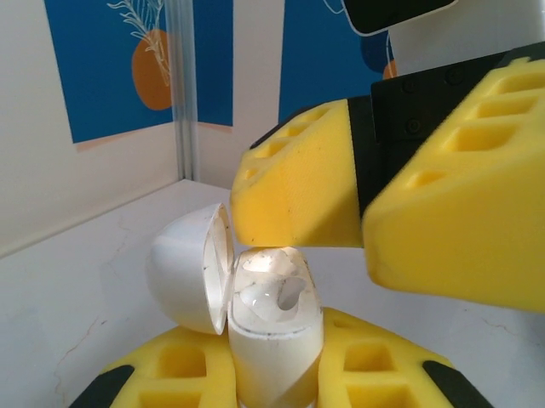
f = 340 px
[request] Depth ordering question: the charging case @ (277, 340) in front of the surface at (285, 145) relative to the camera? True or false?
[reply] true
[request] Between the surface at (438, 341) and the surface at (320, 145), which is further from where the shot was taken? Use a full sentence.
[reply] For the surface at (320, 145) versus the surface at (438, 341), the deeper object is the surface at (438, 341).
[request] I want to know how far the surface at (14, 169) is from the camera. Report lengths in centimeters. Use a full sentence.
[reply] The range from the camera to the surface at (14, 169) is 49cm.
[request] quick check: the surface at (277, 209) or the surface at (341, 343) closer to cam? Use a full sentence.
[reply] Of the surface at (277, 209) and the surface at (341, 343), nearest the camera position is the surface at (341, 343).
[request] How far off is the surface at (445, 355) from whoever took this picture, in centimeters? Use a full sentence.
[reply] The photo places the surface at (445, 355) at a depth of 35cm.
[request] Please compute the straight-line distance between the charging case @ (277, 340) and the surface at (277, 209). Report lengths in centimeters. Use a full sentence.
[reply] The vector from the charging case @ (277, 340) to the surface at (277, 209) has a length of 4cm.
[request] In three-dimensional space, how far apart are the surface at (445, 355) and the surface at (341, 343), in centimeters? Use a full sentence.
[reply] The surface at (445, 355) and the surface at (341, 343) sit about 35cm from each other.
